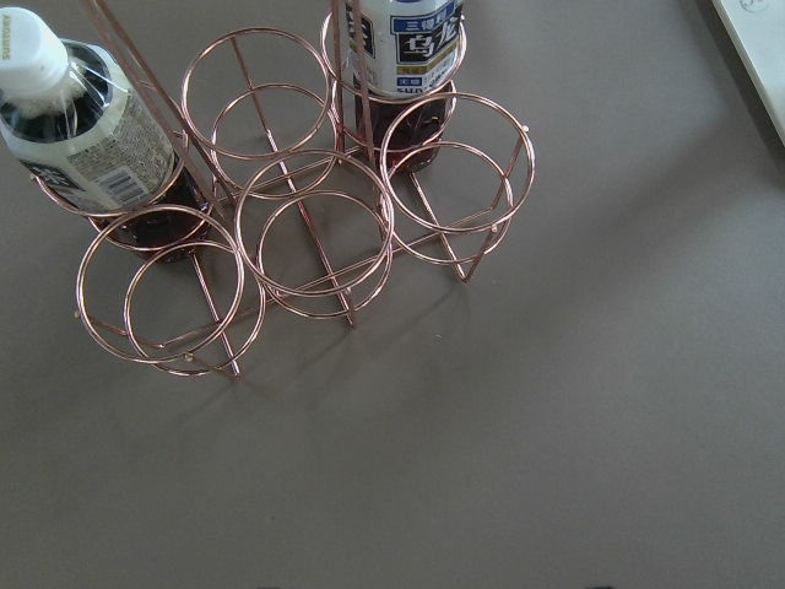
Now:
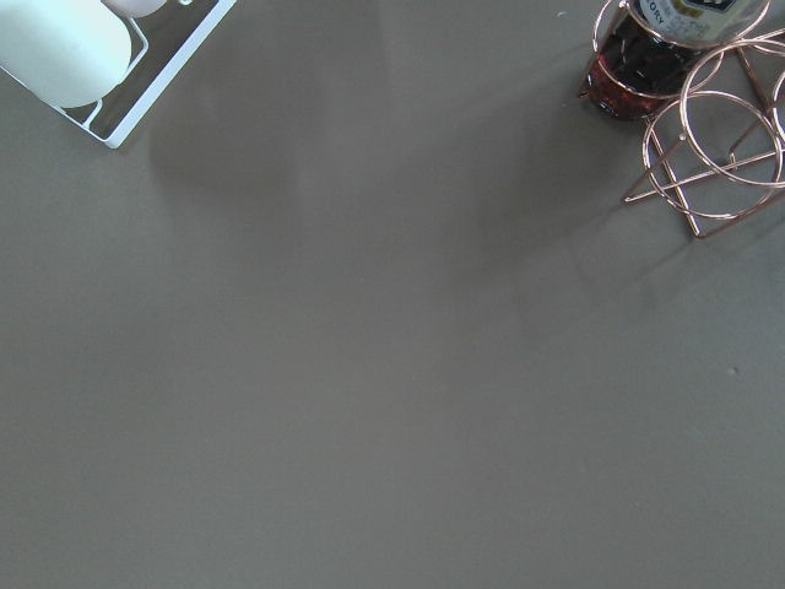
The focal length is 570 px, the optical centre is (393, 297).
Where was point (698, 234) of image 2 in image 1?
[238, 374]
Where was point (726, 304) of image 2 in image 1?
[266, 446]
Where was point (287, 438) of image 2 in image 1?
out of view
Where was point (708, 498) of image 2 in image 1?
out of view
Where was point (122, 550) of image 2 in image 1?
out of view
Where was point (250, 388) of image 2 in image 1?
out of view
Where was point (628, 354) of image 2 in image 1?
[163, 511]
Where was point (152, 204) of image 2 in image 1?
out of view
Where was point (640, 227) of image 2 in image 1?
[182, 372]
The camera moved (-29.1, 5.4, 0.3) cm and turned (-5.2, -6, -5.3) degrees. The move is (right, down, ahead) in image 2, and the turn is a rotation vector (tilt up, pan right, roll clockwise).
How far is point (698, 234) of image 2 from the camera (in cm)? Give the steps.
Match in image 1: (238, 374)
Lens distortion: small
Without the rotation = (238, 374) rotated by (5.2, 6, 5.3) degrees = (297, 309)
Parallax in x = 297 - 698 = -401 px
Pixels from centre = 297 - 393 = -96 px
Depth = (focal length * move right - pixels from centre * move ahead) / parallax = (570 * (-29.1) - (-96) * 0.3) / (-401) = (-16587 - (-28.8)) / (-401) = -16558.2 / (-401) = 41.3 cm
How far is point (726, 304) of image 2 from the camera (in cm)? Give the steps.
Match in image 1: (266, 446)
Lens distortion: small
Without the rotation = (266, 446) rotated by (5.2, 6, 5.3) degrees = (319, 381)
Parallax in x = 319 - 726 = -407 px
Pixels from centre = 319 - 393 = -74 px
Depth = (focal length * move right - pixels from centre * move ahead) / parallax = (570 * (-29.1) - (-74) * 0.3) / (-407) = (-16587 - (-22.2)) / (-407) = -16564.8 / (-407) = 40.7 cm
